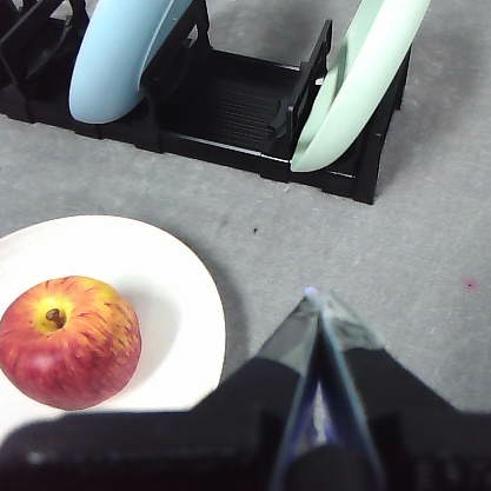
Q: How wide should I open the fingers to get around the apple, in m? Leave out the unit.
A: 0.075
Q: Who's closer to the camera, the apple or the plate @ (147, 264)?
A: apple
